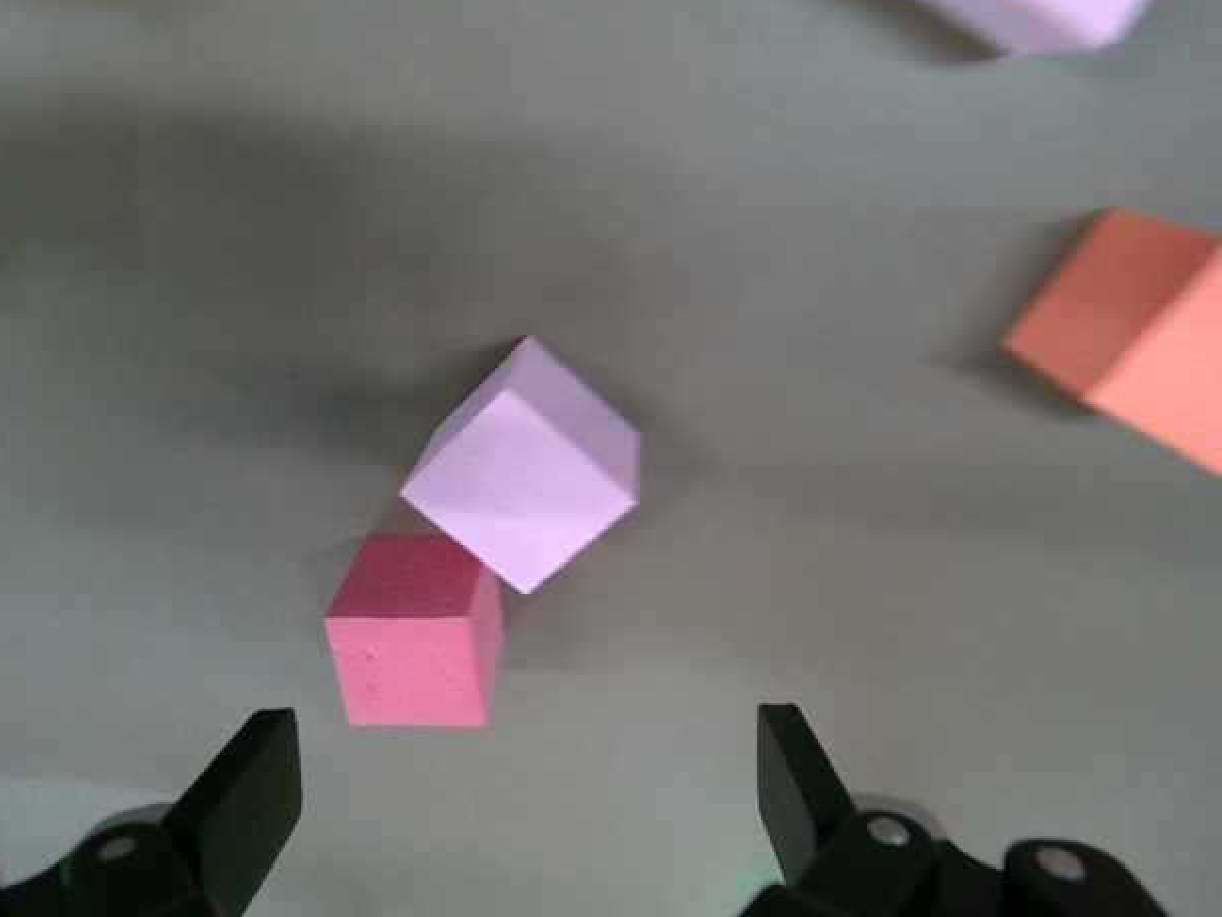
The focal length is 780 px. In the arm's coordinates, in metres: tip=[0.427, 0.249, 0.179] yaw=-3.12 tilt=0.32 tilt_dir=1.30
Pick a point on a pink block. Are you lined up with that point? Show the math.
Pink block: pixel (528, 471)
Going straight down, the gripper lands at: (578, 463)
Offset right in the picture: about -0.018 m
Offset up in the picture: about -0.005 m
Picture right, in the arm's axes = (cos(yaw), sin(yaw)) = (cos(-3.12), sin(-3.12)) = (-1.000, -0.022)
Picture up, in the arm's axes = (-sin(yaw), cos(yaw)) = (0.022, -1.000)
Move = offset right * picture right + offset up * picture up = -0.018 * (-1.000, -0.022) + (-0.005) * (0.022, -1.000) = (0.018, 0.005) m
Target = tip + move = (0.427, 0.249) + (0.018, 0.005) = (0.445, 0.254) m
Distance to move = sqrt(0.018^2 + 0.005^2) = 0.019 m
Lined up (within 0.02 m)? 0.019 < 0.02, so yes
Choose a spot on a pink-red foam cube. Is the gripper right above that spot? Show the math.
Pink-red foam cube: pixel (1122, 330)
Going straight down, the gripper lands at: (578, 463)
Offset right in the picture: about 0.174 m
Offset up in the picture: about 0.048 m
Picture right, in the arm's axes = (cos(yaw), sin(yaw)) = (cos(-3.12), sin(-3.12)) = (-1.000, -0.022)
Picture up, in the arm's axes = (-sin(yaw), cos(yaw)) = (0.022, -1.000)
Move = offset right * picture right + offset up * picture up = 0.174 * (-1.000, -0.022) + 0.048 * (0.022, -1.000) = (-0.173, -0.052) m
Target = tip + move = (0.427, 0.249) + (-0.173, -0.052) = (0.254, 0.197) m
Distance to move = sqrt((-0.173)^2 + (-0.052)^2) = 0.181 m
Lined up (within 0.02 m)? 0.181 >= 0.02, so no
